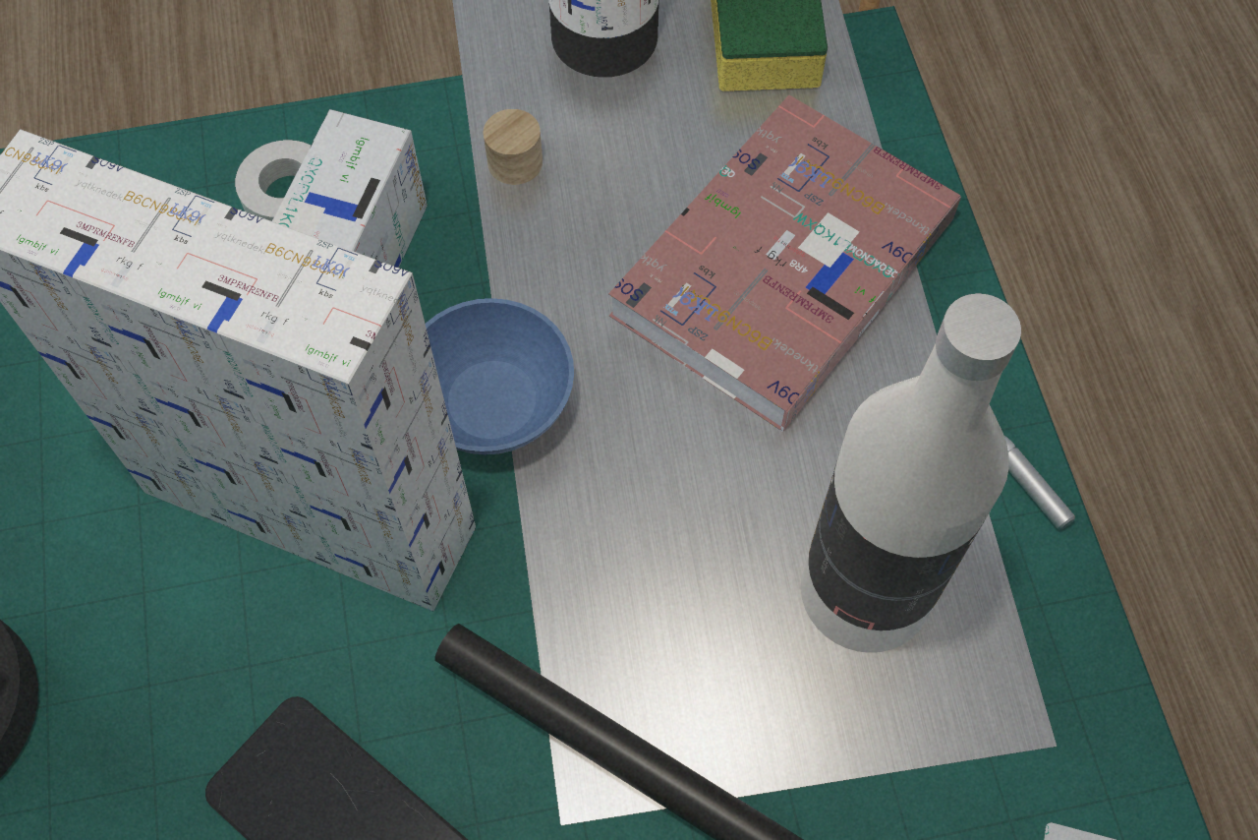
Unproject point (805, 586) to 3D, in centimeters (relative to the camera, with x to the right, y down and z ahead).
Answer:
(10.0, 9.5, 80.2)

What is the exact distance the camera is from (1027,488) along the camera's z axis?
84.1 cm

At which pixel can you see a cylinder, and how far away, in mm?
[513,147], 923 mm

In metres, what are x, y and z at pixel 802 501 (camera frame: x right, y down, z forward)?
(0.104, 0.049, 0.846)

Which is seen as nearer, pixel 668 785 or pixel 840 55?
pixel 668 785

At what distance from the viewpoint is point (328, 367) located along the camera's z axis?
1.865 feet

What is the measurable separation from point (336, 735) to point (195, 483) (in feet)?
0.52

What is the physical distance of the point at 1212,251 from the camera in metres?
2.03

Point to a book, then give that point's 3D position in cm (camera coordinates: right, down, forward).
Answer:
[783,260], at (9.7, -10.1, 89.1)

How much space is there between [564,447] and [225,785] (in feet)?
0.89

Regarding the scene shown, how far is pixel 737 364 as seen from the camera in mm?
857

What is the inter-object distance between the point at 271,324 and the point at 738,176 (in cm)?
42.2

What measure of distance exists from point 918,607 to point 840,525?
84 millimetres

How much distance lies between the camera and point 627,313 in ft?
2.91

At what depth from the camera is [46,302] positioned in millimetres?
627

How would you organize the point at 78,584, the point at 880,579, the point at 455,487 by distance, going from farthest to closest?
the point at 78,584
the point at 455,487
the point at 880,579

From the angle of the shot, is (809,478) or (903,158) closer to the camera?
(809,478)

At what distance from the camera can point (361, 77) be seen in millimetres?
2167

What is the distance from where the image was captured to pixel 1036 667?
0.80 m
